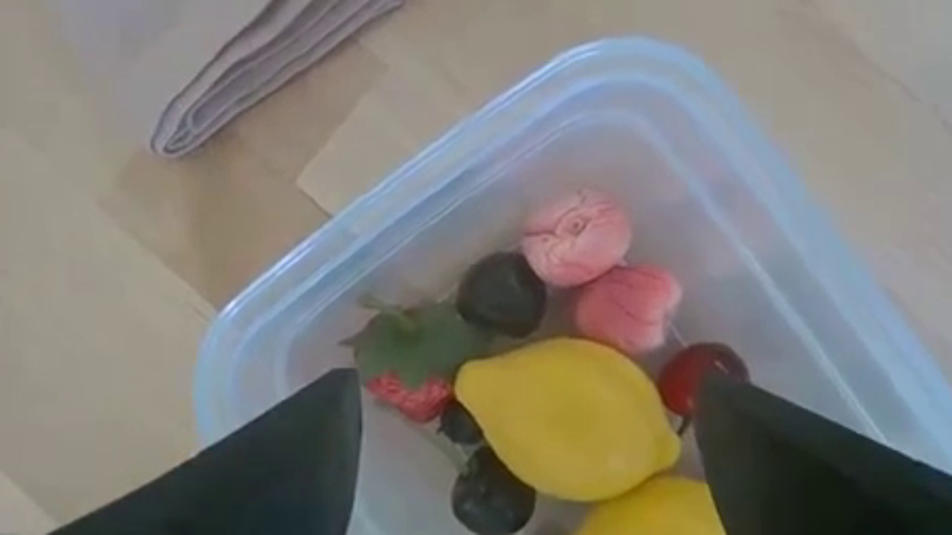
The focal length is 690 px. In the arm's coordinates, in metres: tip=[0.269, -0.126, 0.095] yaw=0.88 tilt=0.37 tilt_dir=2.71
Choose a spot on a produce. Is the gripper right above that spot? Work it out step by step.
Produce: at (559, 398)
Spot straight below the gripper: (537, 382)
Error right in the image ~ 0.005 m
Error up in the image ~ -0.003 m
Image right, in the arm's axes = (cos(yaw), sin(yaw)) = (cos(0.88), sin(0.88)) = (0.637, 0.771)
Image up, in the arm's axes = (-sin(yaw), cos(yaw)) = (-0.771, 0.637)
Move = error right * image right + error up * image up = 0.005 * (0.637, 0.771) + (-0.003) * (-0.771, 0.637) = (0.005, 0.002) m
New position = tip + move = (0.269, -0.126) + (0.005, 0.002) = (0.274, -0.124) m
Distance to move = sqrt(0.005**2 + 0.002**2) = 0.005 m
Lined up (within 0.02 m)? 0.005 < 0.02, so yes
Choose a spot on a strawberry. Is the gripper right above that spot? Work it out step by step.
Strawberry: at (413, 345)
Spot straight below the gripper: (537, 382)
Error right in the image ~ -0.035 m
Error up in the image ~ 0.008 m
Image right, in the arm's axes = (cos(yaw), sin(yaw)) = (cos(0.88), sin(0.88)) = (0.637, 0.771)
Image up, in the arm's axes = (-sin(yaw), cos(yaw)) = (-0.771, 0.637)
Move = error right * image right + error up * image up = -0.035 * (0.637, 0.771) + 0.008 * (-0.771, 0.637) = (-0.028, -0.022) m
New position = tip + move = (0.269, -0.126) + (-0.028, -0.022) = (0.241, -0.148) m
Distance to move = sqrt((-0.028)**2 + (-0.022)**2) = 0.036 m
Lined up (within 0.02 m)? 0.036 >= 0.02, so no
